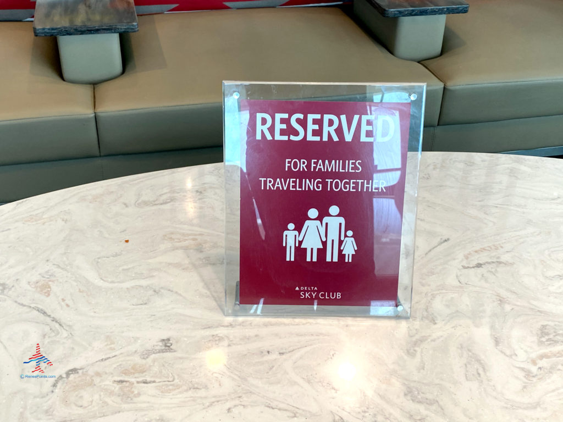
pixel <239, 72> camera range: 191 centimetres
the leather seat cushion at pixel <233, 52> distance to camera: 202 centimetres
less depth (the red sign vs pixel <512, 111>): the red sign
